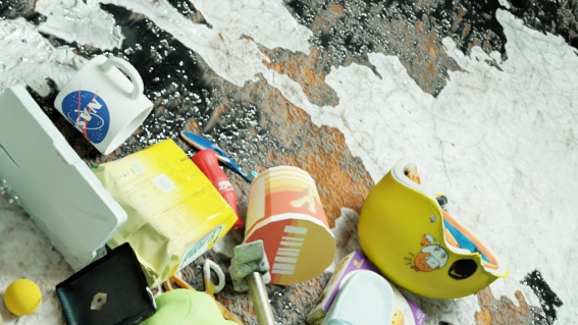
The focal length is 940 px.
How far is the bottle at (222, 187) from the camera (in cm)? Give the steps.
Edges: (198, 150), (243, 226)
Real size parallel to the image plane ≈ 12.0 cm
Size in pixels = √((243 - 198)² + (226 - 150)²) = 88 px
Depth = focal length · real size / size in pixels = 940 · 12.0 / 88 = 128.2 cm
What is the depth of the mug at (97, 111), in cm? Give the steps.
Edges: (136, 69), (77, 128)
Real size parallel to the image plane ≈ 10.7 cm
Size in pixels = √((136 - 77)² + (128 - 69)²) = 83 px
Depth = focal length · real size / size in pixels = 940 · 10.7 / 83 = 121.2 cm
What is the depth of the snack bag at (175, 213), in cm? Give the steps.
Edges: (103, 163), (186, 266)
Real size parallel to the image plane ≈ 16.3 cm
Size in pixels = √((186 - 103)² + (266 - 163)²) = 132 px
Depth = focal length · real size / size in pixels = 940 · 16.3 / 132 = 116.1 cm
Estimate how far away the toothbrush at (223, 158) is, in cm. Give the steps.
Edges: (182, 130), (255, 177)
Real size parallel to the image plane ≈ 12.4 cm
Size in pixels = √((255 - 182)² + (177 - 130)²) = 87 px
Depth = focal length · real size / size in pixels = 940 · 12.4 / 87 = 134.0 cm
